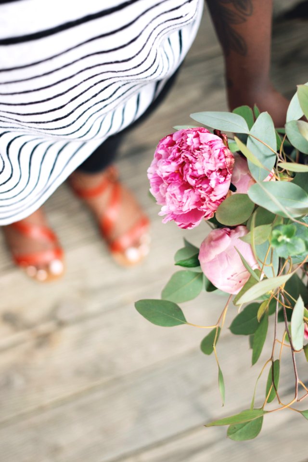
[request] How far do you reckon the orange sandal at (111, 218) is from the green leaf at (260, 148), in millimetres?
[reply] 602 millimetres
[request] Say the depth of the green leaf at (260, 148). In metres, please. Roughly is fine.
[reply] 0.71 metres
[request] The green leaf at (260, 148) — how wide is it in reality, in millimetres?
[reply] 33 millimetres
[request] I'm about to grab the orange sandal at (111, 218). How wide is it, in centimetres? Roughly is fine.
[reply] 10 centimetres
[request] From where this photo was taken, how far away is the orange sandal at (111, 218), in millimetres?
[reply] 1274 millimetres
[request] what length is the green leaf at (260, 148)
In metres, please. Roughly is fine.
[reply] 0.08 metres
